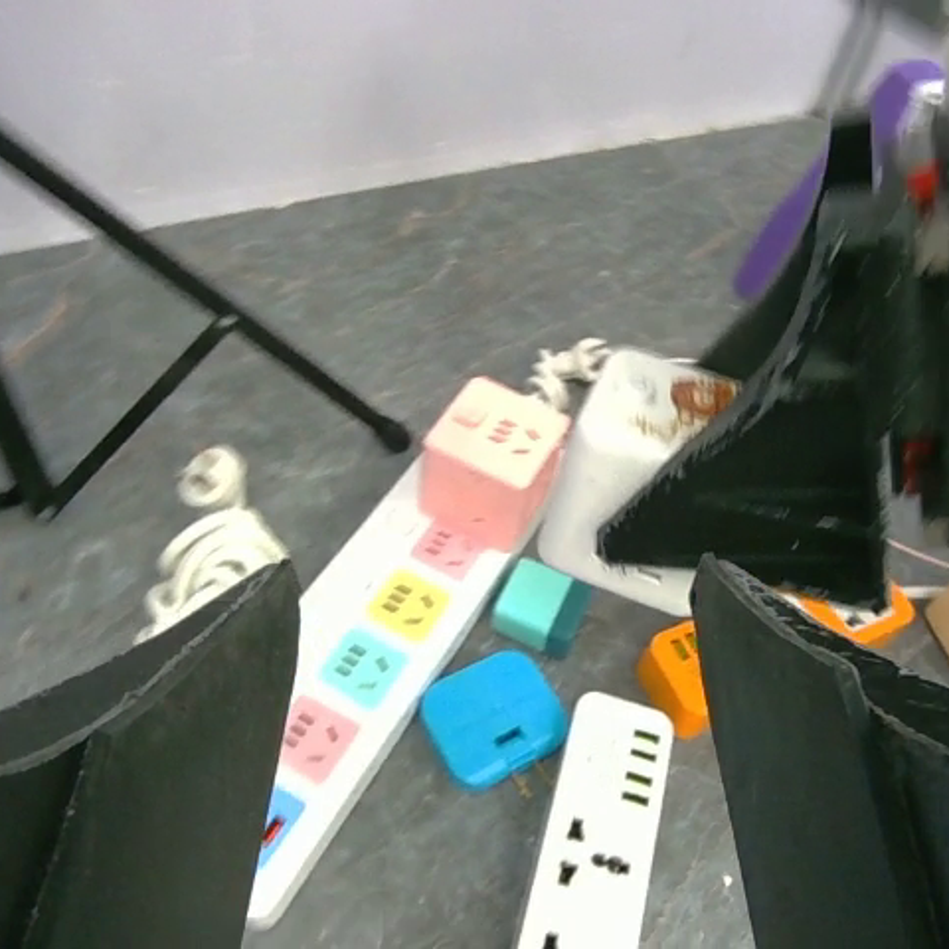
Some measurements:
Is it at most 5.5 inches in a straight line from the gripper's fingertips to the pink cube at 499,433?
No
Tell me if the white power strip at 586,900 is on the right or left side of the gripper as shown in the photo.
Right
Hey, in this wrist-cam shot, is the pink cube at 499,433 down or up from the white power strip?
Up
